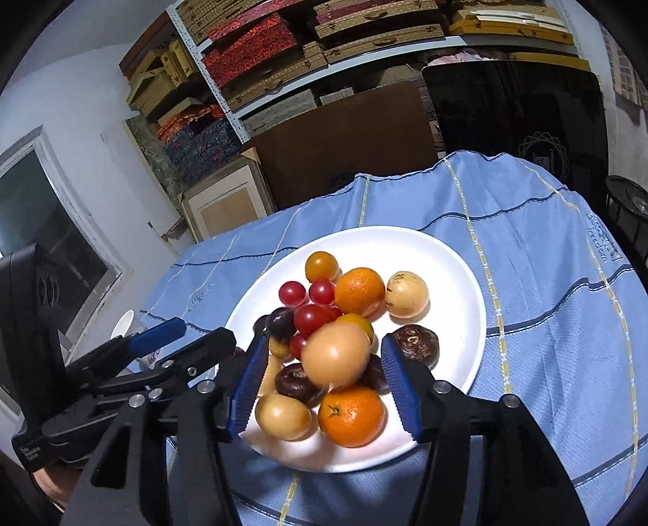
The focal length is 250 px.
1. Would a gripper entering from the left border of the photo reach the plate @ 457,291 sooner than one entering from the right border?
No
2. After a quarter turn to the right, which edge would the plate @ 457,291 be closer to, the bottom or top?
Bottom
